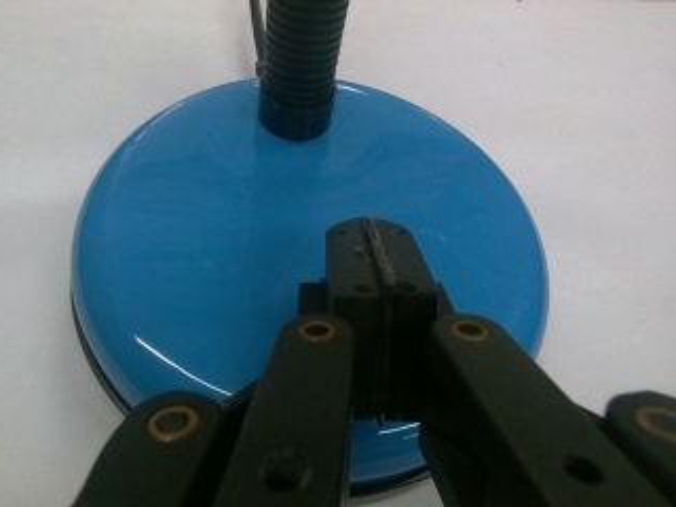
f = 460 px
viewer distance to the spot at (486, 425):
5.6 centimeters
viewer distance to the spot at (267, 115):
14.2 centimeters
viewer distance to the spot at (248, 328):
10.7 centimeters
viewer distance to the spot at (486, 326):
7.5 centimeters
